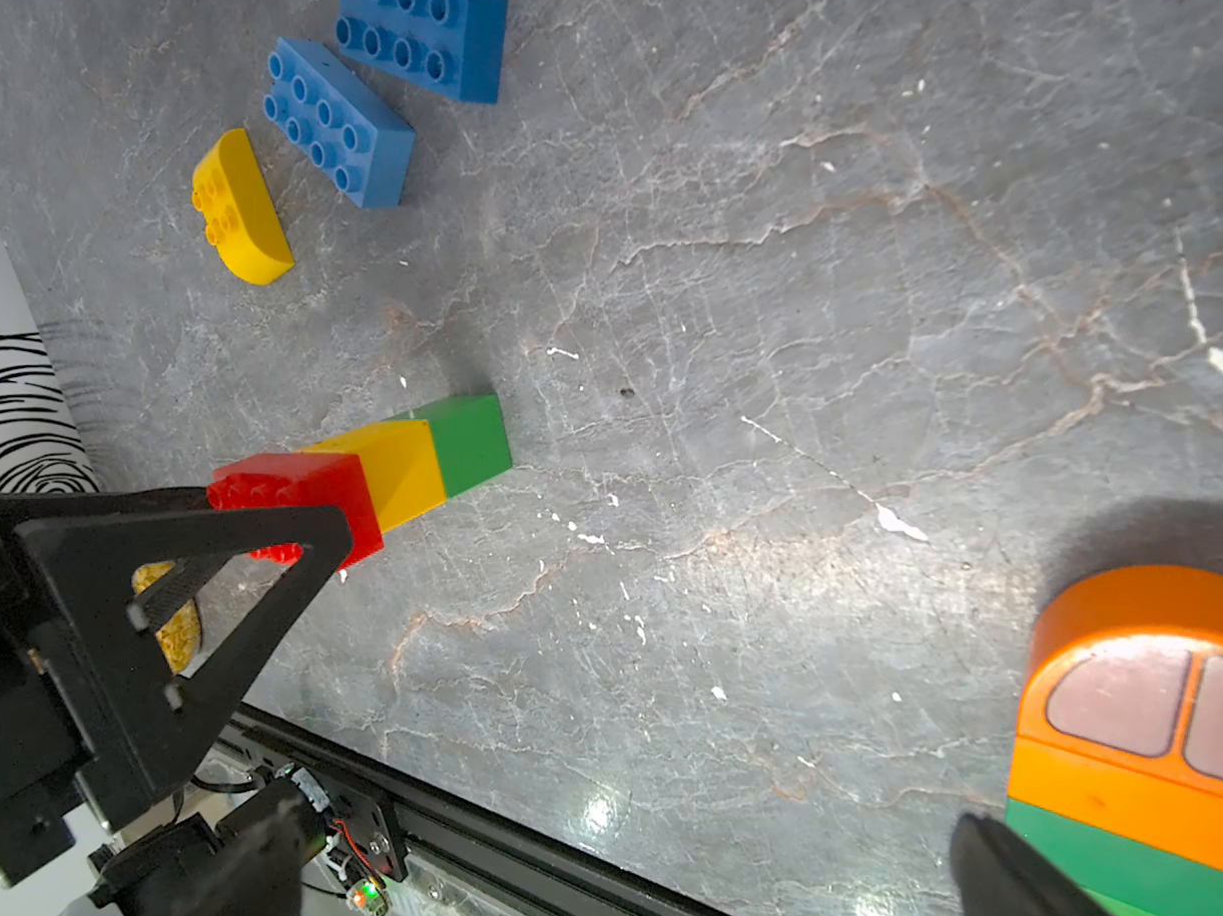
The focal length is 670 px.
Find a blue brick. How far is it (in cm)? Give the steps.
Location: (339, 123)
Opposite edges: (270, 57), (402, 184)
Size in pixels = sqrt((402 - 270)^2 + (184 - 57)^2) = 183 px
Physical size ≈ 7.1 cm
Distance = focal length * physical size / size in pixels = 670 * 7.1 / 183 = 26.0 cm
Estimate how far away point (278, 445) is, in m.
0.41
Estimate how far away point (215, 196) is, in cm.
32.6
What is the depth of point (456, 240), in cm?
27.5
